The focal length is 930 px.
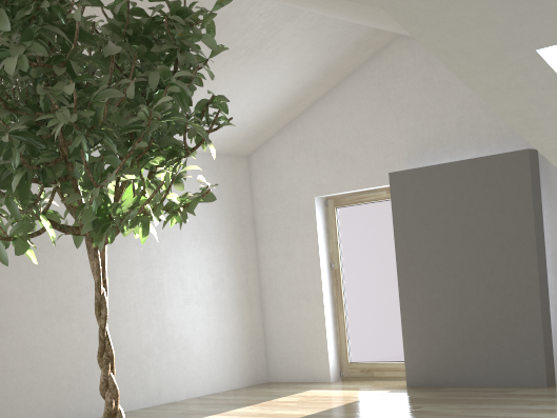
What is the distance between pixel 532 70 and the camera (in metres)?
6.04

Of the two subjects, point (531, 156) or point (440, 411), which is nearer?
point (440, 411)

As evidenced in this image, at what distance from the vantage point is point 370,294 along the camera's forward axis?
34.7 feet

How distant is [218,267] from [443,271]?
2.88 meters

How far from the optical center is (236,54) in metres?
9.22

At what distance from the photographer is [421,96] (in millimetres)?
9890

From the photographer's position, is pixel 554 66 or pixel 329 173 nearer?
pixel 554 66

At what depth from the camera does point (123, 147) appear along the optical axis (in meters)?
2.17

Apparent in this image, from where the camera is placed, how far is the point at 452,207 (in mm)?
9263

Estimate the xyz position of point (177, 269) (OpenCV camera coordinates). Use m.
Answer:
(-1.12, 0.67, 10.50)

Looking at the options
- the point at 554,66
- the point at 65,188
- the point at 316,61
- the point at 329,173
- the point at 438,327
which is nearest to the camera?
the point at 65,188

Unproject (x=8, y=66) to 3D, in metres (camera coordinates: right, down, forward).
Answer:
(-0.51, -0.27, 1.87)

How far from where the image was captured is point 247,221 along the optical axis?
1142cm

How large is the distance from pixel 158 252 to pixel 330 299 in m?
2.06

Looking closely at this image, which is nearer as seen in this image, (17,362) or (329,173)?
(17,362)

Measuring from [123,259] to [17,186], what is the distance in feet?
25.9

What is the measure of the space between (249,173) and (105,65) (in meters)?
9.31

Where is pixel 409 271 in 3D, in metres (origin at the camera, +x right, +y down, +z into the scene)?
(1.35, 0.64, 9.60)

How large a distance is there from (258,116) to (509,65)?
4.90 metres

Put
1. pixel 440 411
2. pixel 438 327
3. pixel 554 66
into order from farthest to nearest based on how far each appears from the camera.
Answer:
pixel 438 327 > pixel 440 411 > pixel 554 66

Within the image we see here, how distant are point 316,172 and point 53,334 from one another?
11.6ft

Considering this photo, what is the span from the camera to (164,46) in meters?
2.21

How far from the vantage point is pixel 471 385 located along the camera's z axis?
908 cm
